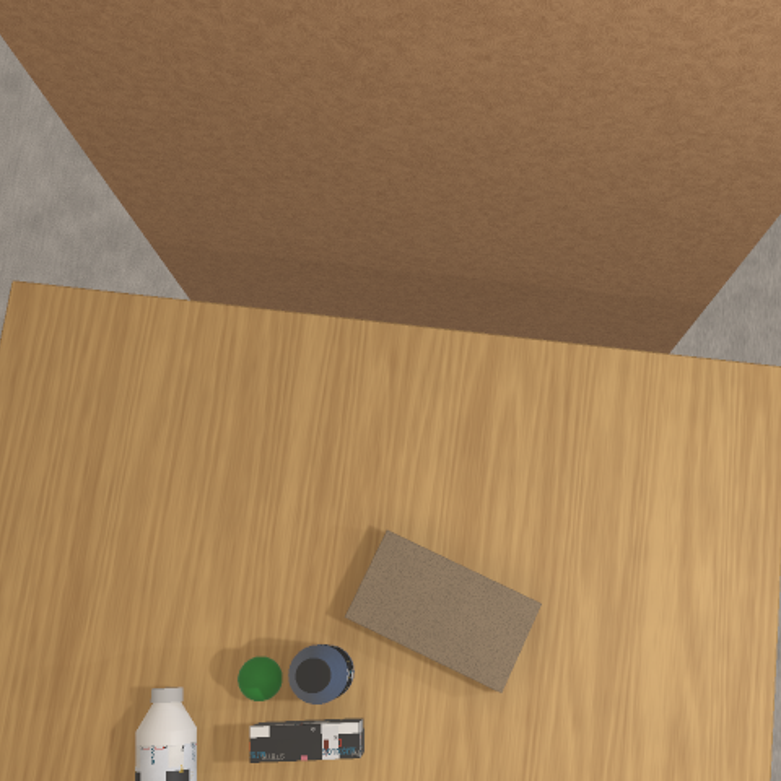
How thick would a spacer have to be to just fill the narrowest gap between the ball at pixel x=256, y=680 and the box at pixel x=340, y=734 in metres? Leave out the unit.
0.020
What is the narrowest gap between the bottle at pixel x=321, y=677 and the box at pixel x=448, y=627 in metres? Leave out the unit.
0.029
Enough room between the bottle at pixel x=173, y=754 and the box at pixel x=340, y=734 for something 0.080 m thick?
no
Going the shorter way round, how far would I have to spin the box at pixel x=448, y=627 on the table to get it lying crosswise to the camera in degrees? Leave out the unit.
26
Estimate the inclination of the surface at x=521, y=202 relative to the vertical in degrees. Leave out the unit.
0
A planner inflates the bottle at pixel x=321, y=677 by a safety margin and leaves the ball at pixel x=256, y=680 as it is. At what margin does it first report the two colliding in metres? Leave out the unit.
0.015
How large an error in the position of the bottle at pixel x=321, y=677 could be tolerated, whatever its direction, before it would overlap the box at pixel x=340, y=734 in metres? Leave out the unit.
0.019
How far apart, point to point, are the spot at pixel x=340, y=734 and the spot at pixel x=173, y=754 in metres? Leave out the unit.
0.157
